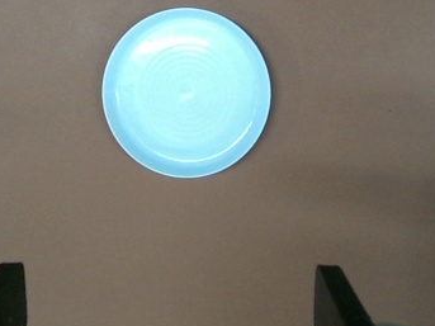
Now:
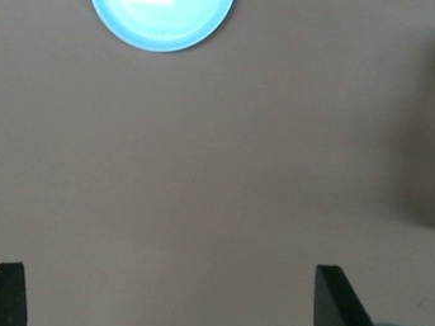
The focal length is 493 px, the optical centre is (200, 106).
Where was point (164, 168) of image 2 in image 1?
[187, 301]
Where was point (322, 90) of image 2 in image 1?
[370, 219]
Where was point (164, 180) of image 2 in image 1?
[187, 315]
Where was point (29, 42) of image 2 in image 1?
[39, 160]
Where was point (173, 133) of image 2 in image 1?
[197, 264]
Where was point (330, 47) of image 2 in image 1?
[378, 171]
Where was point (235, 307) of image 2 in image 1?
out of view
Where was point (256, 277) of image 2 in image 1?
out of view
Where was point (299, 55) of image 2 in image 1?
[343, 179]
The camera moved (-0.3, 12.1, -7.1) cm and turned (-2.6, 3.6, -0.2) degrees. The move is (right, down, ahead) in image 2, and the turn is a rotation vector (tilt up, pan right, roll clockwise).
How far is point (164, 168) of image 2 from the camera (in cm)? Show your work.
In image 1: (187, 301)
Lens distortion: small
Without the rotation = (187, 301) rotated by (2.6, -3.6, 0.2) degrees = (156, 276)
Disparity in y = 276 - 168 = 108 px
Pixels from centre = 276 - 106 = 170 px
Depth = (focal length * move down - pixels from centre * move ahead) / disparity = (493 * 12.1 - 170 * (-7.1)) / 108 = (5965.3 - (-1207)) / 108 = 7172.3 / 108 = 66.4 cm
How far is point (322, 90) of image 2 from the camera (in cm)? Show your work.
In image 1: (370, 219)
Lens distortion: small
Without the rotation = (370, 219) rotated by (2.6, -3.6, 0.2) degrees = (334, 194)
Disparity in y = 194 - 90 = 104 px
Pixels from centre = 194 - 106 = 88 px
Depth = (focal length * move down - pixels from centre * move ahead) / disparity = (493 * 12.1 - 88 * (-7.1)) / 104 = (5965.3 - (-624.8)) / 104 = 6590.1 / 104 = 63.4 cm
